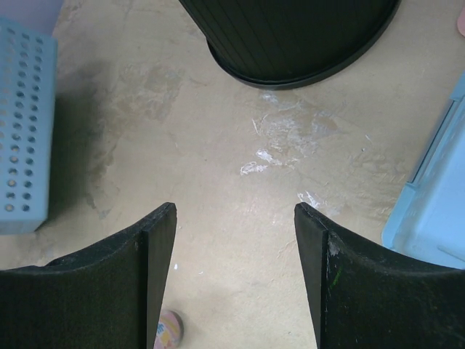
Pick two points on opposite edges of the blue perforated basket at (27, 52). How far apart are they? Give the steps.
Real size ≈ 28.0 cm
Edges: (28, 30), (28, 232)
Apparent size = 232 − 30 = 202 px
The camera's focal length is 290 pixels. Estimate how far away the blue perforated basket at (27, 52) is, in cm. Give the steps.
Depth = focal length × real size / apparent size = 290 × 28.0 / 202 = 40.2 cm
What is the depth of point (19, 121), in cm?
36.3
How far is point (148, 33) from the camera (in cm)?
45.2
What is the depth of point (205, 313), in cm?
32.3
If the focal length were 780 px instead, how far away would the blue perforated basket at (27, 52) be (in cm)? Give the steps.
Depth = focal length × real size / apparent size = 780 × 28.0 / 202 = 108.1 cm
